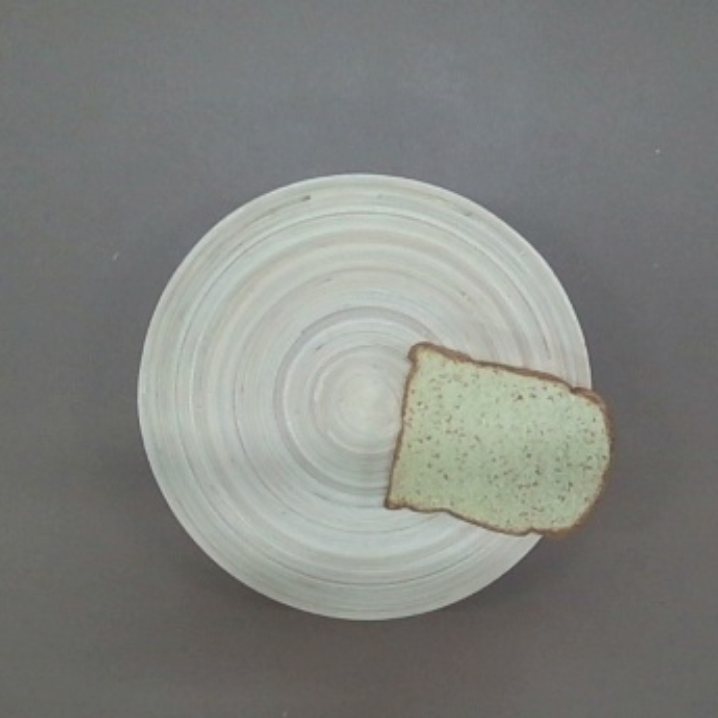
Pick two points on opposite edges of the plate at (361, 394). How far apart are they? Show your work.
Actual size ~ 29.8 cm
Edge pixels: (286, 603), (426, 183)
Size in the image = sqrt((426 - 286)**2 + (603 - 183)**2) = 443 px
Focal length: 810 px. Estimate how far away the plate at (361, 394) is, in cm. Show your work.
Depth = focal length * actual size / size in the image = 810 * 29.8 / 443 = 54.5 cm
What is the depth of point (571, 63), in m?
0.525
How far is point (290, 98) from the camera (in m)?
0.527
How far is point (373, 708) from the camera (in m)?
0.626
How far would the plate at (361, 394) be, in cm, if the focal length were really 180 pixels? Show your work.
Depth = focal length * actual size / size in the image = 180 * 29.8 / 443 = 12.1 cm
